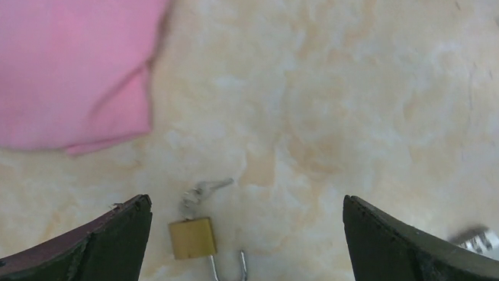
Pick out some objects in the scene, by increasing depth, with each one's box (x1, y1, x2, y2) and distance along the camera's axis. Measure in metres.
- small metal block: [169, 218, 217, 260], 0.275 m
- silver key: [180, 178, 233, 220], 0.285 m

